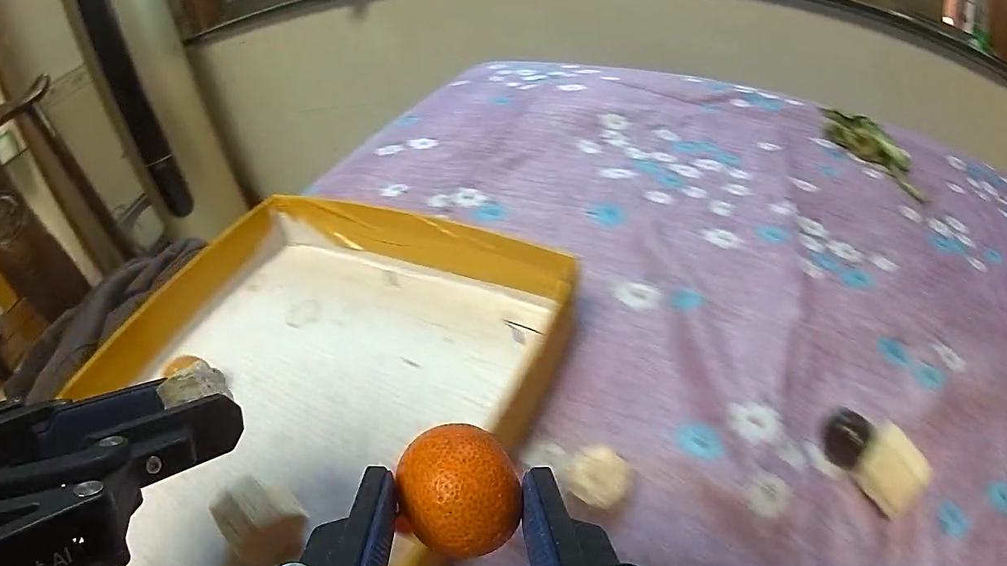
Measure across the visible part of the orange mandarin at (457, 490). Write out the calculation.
True size: about 3.2 cm
Endpoints: (453, 423), (462, 560)
Size in pixels = sqrt((462 - 453)^2 + (560 - 423)^2) = 137 px
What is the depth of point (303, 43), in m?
1.359
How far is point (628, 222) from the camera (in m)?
0.327
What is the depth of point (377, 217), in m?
0.304
